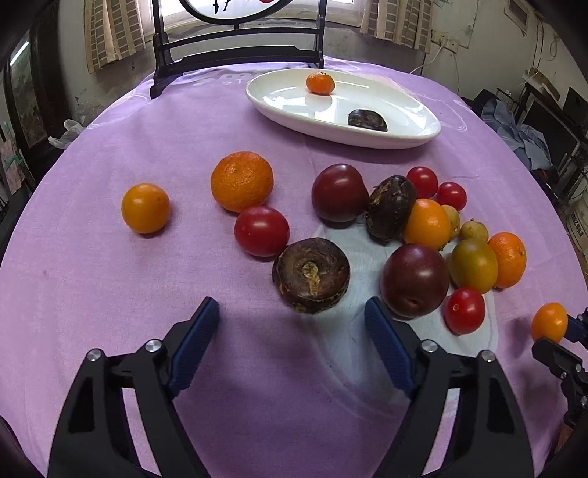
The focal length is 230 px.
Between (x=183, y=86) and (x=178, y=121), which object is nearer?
(x=178, y=121)

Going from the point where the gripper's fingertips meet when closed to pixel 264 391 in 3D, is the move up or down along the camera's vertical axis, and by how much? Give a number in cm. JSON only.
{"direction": "down", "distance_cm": 4.0}

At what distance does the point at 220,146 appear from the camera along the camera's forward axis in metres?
0.20

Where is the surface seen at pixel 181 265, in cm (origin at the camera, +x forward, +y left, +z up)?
(13.2, 7.0, -1.5)

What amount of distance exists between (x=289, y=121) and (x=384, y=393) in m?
0.22

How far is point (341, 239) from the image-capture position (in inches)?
5.86

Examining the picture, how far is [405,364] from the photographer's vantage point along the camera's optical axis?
63 mm

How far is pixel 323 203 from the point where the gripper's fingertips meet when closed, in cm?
6.3

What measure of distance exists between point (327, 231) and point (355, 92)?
292 mm

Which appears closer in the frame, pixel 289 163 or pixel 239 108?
pixel 289 163

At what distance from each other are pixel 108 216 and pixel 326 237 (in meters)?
0.18

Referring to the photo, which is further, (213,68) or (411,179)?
(213,68)

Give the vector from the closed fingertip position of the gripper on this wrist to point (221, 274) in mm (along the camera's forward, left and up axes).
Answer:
(0, 41, 15)

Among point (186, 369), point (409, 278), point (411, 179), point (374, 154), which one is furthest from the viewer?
point (374, 154)

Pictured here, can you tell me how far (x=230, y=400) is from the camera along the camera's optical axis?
0.297 ft

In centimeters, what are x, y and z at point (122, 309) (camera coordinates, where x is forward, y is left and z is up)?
(11.1, 10.8, -4.3)

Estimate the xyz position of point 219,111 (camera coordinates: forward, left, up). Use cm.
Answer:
(25.0, 9.3, 17.1)

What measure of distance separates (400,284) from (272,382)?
3.19 inches

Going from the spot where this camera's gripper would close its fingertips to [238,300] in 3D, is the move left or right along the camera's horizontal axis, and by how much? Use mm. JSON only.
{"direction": "left", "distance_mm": 29}

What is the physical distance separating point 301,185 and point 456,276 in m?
0.14

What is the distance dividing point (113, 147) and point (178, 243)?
0.683ft

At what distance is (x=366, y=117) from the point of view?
0.649 ft

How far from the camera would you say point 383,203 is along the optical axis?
0.13 metres

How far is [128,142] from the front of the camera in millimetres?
213

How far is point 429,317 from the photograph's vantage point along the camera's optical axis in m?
0.12

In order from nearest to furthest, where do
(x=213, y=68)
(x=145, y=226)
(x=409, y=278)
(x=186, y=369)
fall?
(x=186, y=369) < (x=409, y=278) < (x=145, y=226) < (x=213, y=68)

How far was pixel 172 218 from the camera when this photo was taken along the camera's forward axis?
6.02 inches
